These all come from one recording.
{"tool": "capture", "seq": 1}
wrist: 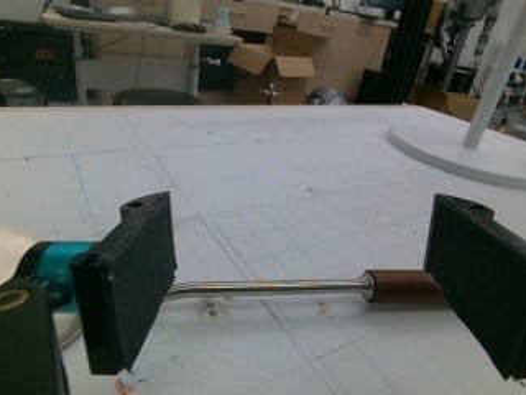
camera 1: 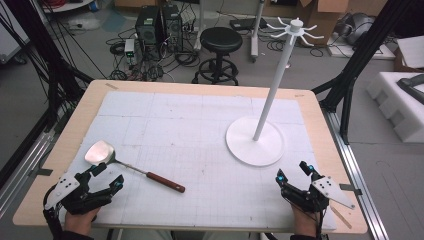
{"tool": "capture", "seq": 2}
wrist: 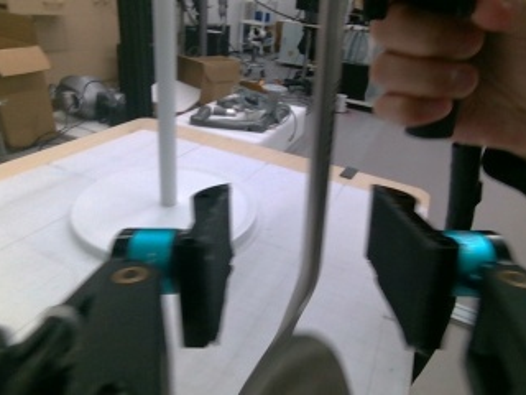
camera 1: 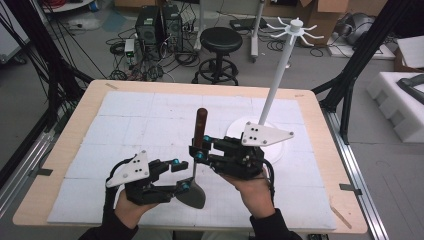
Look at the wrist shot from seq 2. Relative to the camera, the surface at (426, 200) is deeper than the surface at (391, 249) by 17.8 in.
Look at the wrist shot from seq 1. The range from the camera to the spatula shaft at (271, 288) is 7.1 in.
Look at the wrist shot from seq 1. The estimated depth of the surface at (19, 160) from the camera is 11.2 in.
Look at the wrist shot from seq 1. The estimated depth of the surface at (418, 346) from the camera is 6.7 in.
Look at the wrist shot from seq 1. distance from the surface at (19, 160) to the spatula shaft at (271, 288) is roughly 9.4 in
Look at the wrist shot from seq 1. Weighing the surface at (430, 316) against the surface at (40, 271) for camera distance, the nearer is the surface at (40, 271).
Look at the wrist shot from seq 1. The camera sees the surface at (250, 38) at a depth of 110.5 in.
